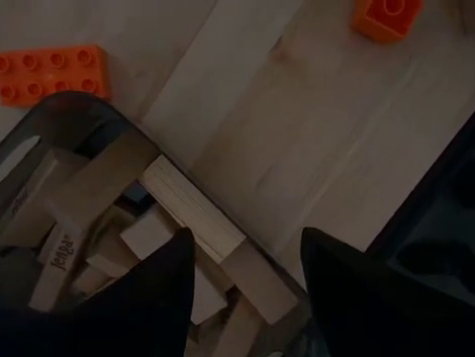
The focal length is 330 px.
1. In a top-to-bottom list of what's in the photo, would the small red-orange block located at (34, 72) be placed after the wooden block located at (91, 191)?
no
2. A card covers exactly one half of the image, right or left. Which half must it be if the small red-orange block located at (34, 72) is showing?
right
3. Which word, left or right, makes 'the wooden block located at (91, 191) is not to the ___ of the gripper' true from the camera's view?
right
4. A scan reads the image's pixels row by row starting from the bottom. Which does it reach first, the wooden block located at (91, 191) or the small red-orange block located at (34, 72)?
the wooden block
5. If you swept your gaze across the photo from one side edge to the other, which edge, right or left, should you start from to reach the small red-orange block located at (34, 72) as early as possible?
left
